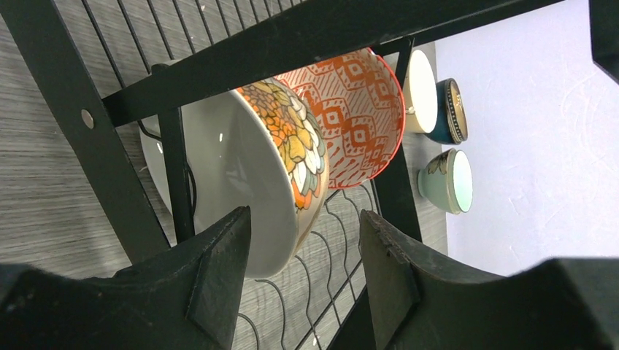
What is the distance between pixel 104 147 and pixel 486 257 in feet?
2.56

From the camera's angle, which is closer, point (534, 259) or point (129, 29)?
point (129, 29)

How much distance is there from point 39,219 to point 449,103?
549 mm

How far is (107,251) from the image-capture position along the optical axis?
0.18 m

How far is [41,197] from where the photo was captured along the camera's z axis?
15.6cm

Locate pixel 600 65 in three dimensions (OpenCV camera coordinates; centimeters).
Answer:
(21.0, -8.0, 22.6)

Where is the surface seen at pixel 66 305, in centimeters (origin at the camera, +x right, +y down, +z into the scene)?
(-3.1, 1.7, 4.0)

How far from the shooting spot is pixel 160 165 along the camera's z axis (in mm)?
186

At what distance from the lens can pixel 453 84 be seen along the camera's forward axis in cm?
57.2

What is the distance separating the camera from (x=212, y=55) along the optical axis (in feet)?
0.26

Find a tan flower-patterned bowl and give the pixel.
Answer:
(249, 176)

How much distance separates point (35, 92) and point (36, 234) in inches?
2.80

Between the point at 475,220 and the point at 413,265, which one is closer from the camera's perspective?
the point at 413,265

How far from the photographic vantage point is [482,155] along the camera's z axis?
0.70m

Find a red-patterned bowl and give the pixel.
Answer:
(351, 109)

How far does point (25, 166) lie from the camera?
0.15 meters

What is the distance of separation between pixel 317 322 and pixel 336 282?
47mm

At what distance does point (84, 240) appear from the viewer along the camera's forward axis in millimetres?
169

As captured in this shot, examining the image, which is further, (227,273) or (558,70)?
(558,70)
